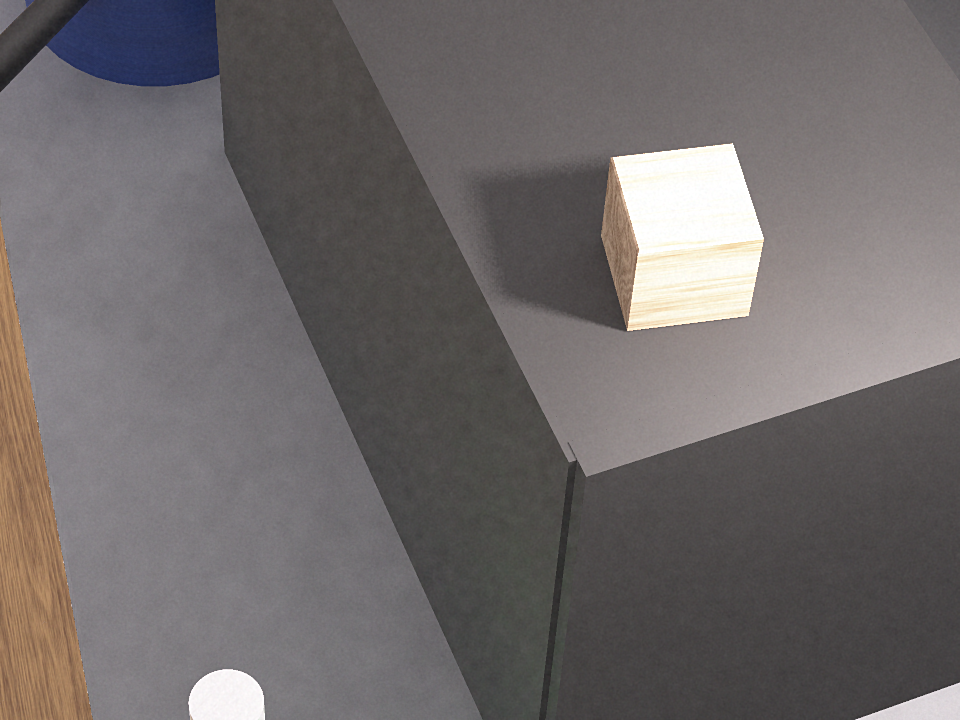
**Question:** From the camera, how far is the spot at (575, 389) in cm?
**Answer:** 101.6

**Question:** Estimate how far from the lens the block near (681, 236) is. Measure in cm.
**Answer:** 99.9

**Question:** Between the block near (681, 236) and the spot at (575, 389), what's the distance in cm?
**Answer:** 7.5

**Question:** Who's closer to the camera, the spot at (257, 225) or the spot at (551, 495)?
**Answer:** spot at (551, 495)

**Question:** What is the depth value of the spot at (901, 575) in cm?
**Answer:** 116.9

